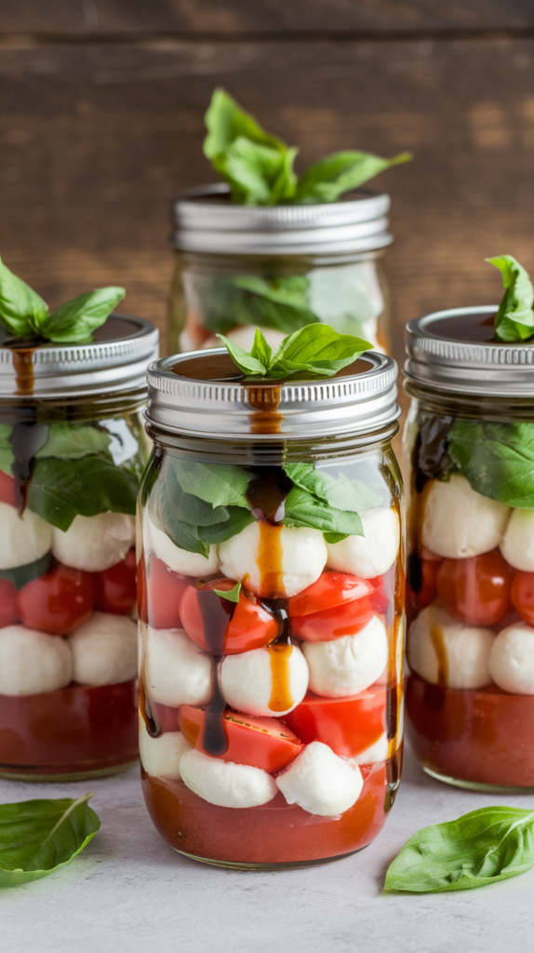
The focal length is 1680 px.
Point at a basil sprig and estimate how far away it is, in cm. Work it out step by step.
Pixel: (276, 160)
Endpoints: (204, 141), (407, 160)
Apparent size = √((407 - 204)² + (160 - 141)²) = 204 px
Physical size ≈ 8.4 cm
Distance from the camera = focal length × physical size / apparent size = 1680 × 8.4 / 204 = 69.2 cm
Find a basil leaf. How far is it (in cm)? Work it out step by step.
Pixel: (341, 174)
Endpoints: (297, 191), (410, 153)
Apparent size = √((410 - 297)² + (191 - 153)²) = 119 px
Physical size ≈ 4.9 cm
Distance from the camera = focal length × physical size / apparent size = 1680 × 4.9 / 119 = 69.2 cm
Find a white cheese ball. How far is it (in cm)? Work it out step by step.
Pixel: (292, 558)
Endpoints: (220, 559), (326, 558)
Apparent size = √((326 - 220)² + (559 - 558)²) = 106 px
Physical size ≈ 3.1 cm
Distance from the camera = focal length × physical size / apparent size = 1680 × 3.1 / 106 = 49.1 cm
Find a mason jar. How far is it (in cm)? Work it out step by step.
Pixel: (273, 612)
Endpoints: (269, 865), (273, 384)
Apparent size = √((273 - 269)² + (865 - 384)²) = 481 px
Physical size ≈ 14.6 cm
Distance from the camera = focal length × physical size / apparent size = 1680 × 14.6 / 481 = 51.0 cm
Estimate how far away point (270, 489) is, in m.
0.504
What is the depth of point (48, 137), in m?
0.767
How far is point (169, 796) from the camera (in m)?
0.530
